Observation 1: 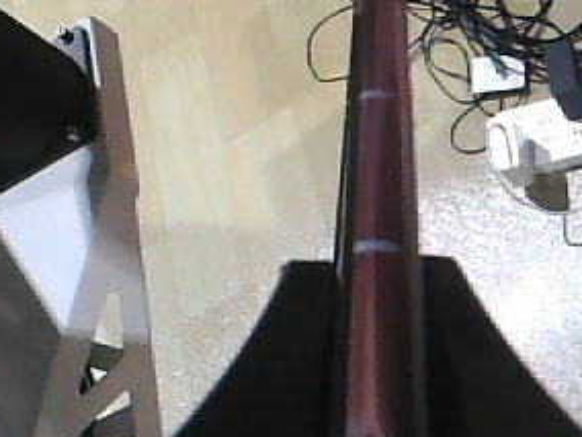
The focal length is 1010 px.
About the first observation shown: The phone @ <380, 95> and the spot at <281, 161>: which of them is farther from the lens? The spot at <281, 161>
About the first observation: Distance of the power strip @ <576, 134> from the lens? Approximately 122 cm
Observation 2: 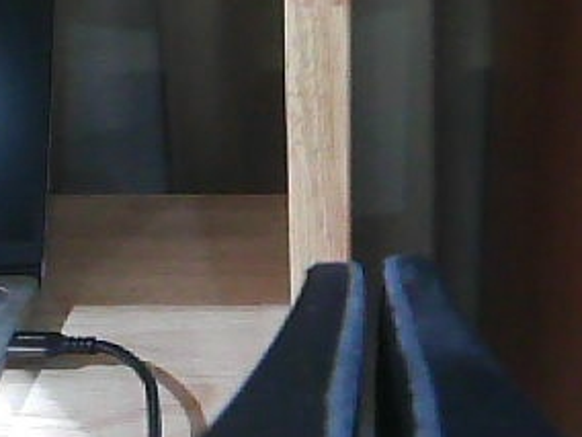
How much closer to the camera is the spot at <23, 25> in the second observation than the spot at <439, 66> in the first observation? 87 cm
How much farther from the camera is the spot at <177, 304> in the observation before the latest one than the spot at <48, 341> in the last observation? 98 cm
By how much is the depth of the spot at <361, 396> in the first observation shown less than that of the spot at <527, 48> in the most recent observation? 58 cm
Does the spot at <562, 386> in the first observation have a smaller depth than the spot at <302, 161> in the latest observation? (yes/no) No
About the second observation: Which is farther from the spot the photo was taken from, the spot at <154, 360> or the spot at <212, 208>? The spot at <212, 208>
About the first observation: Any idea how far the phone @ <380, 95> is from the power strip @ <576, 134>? Approximately 115 cm
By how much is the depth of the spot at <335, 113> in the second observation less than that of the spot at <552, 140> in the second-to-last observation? 95 cm
